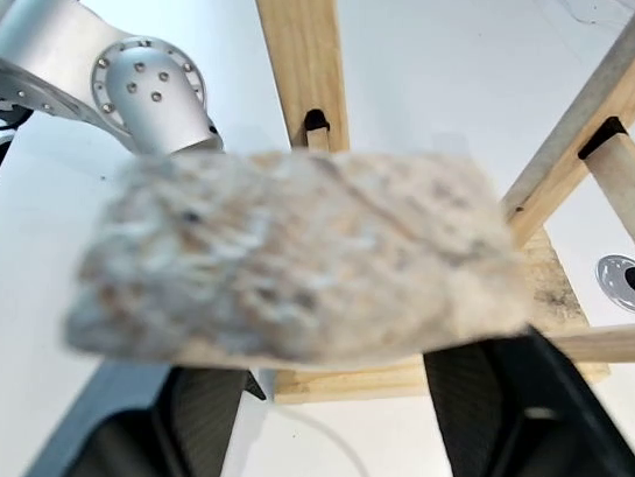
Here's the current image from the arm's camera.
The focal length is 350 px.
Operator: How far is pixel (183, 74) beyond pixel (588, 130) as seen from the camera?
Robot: by 5.5cm
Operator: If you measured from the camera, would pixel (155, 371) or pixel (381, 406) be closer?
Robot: Pretty sure it's pixel (155, 371).
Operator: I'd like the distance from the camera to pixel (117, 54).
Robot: It's 20.0cm away.
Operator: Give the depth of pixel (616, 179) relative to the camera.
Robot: Somewhere near 14.8cm.
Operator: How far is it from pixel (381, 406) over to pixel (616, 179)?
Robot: That's roughly 19.0cm.
